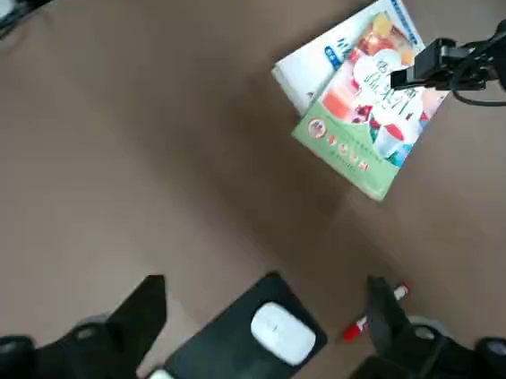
**Question:** In the wrist image, what vertical offset does the mouse near (282, 332) have from the end effector's pointing axis, in mm? Count down as positive.
**Answer:** 242

**Question:** how far forward along the approach axis is the mouse near (282, 332) relative to the finger tips
In mm, please.
**Answer:** 339

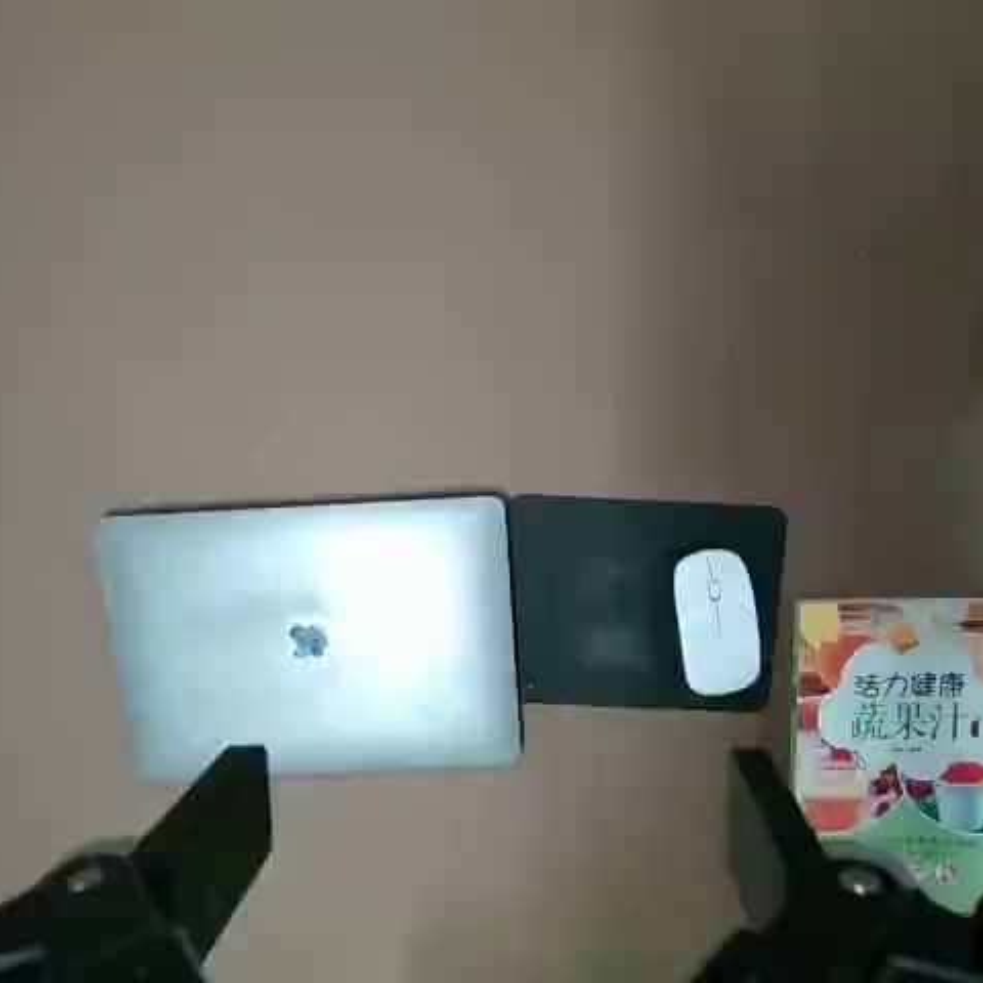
**Question:** how far forward along the approach axis is the white mouse relative to the finger tips
In mm, please.
**Answer:** 419

